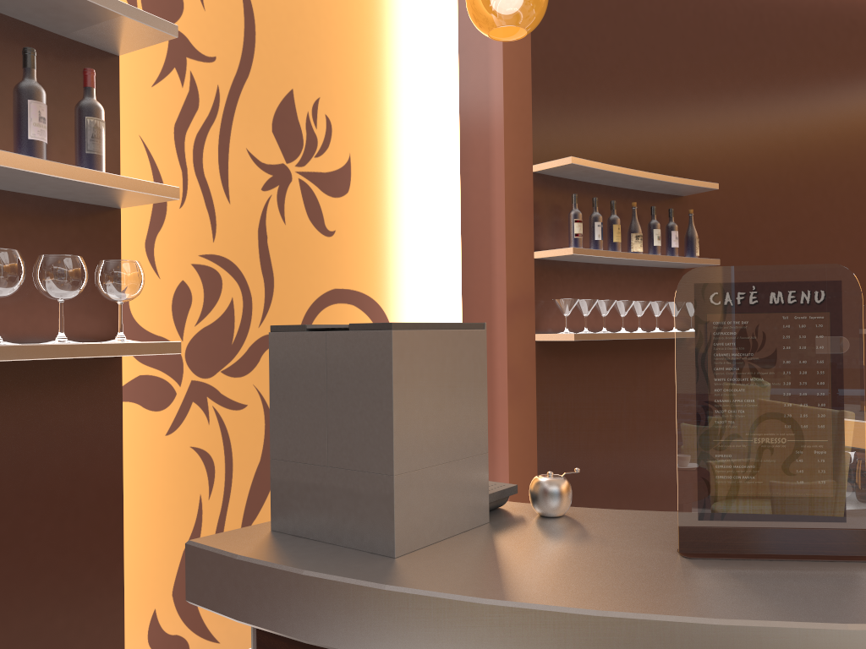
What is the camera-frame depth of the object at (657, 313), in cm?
428.6
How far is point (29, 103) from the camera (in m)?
1.782
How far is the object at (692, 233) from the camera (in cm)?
445.9
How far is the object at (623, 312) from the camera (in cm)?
410.6
